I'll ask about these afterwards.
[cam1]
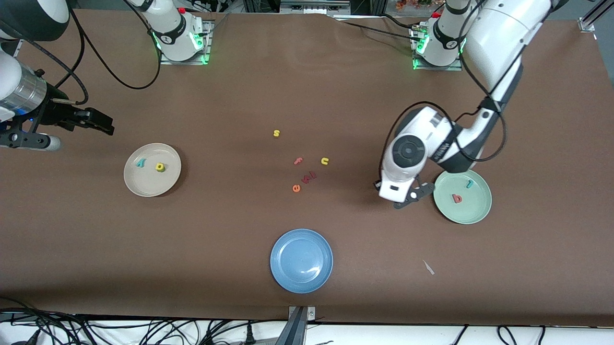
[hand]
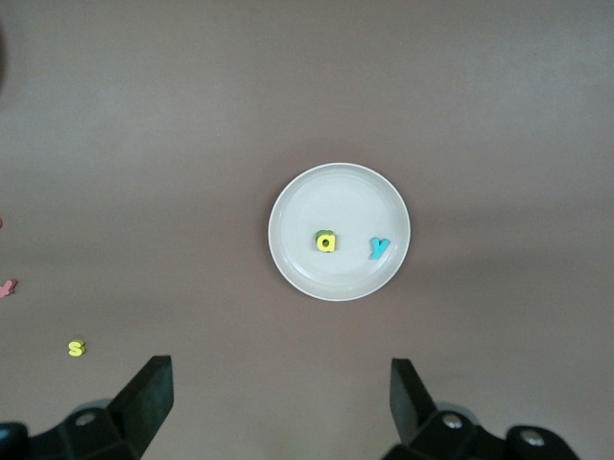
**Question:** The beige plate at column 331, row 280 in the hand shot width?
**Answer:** 19.9 cm

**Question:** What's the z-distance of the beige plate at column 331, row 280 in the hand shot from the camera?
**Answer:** 55.2 cm

